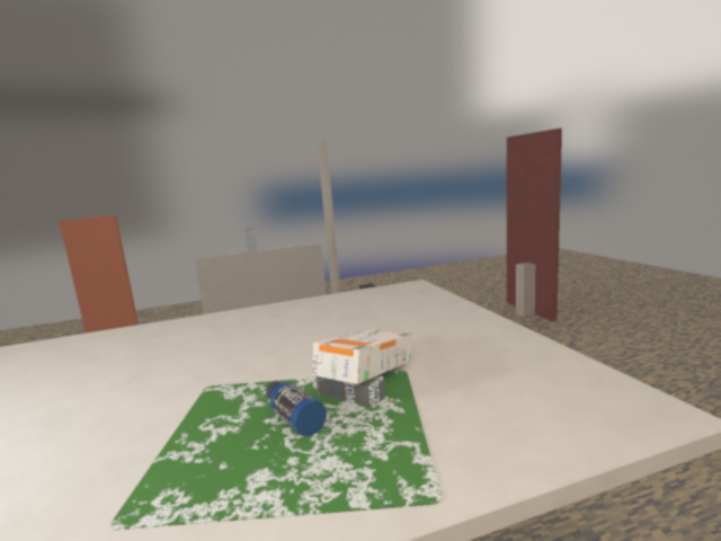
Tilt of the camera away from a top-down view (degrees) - 77°
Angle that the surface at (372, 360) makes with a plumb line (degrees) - 0°
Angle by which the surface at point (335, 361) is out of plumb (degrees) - 14°
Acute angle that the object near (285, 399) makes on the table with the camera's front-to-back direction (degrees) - 37°
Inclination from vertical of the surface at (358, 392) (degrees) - 0°
